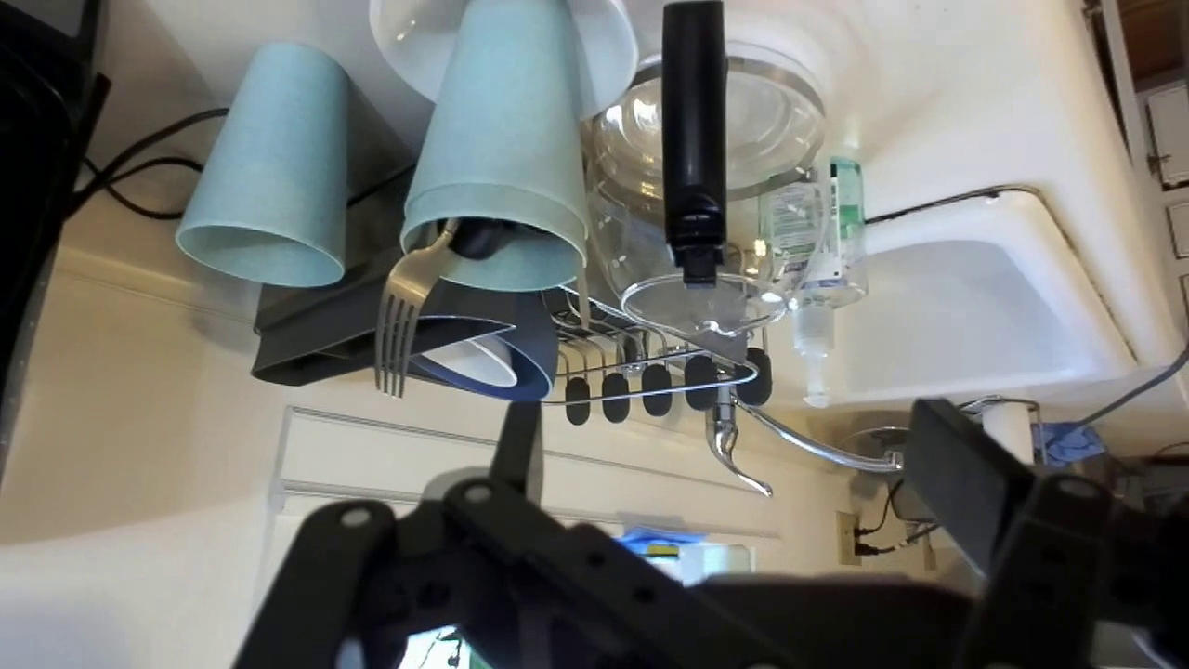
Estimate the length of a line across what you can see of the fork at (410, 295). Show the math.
Actual size ≈ 7.3 cm
Opposite edges: (376, 384), (430, 244)
Size in pixels = √((430 − 376)² + (384 − 244)²) = 150 px
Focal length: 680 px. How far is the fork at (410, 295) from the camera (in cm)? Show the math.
Distance from the camera = focal length × actual size ÷ size in pixels = 680 × 7.3 ÷ 150 = 33.1 cm
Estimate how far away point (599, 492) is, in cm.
96.3
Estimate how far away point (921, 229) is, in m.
0.559
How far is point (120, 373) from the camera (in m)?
0.569
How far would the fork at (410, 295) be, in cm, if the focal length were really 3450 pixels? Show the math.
Distance from the camera = focal length × actual size ÷ size in pixels = 3450 × 7.3 ÷ 150 = 167.9 cm
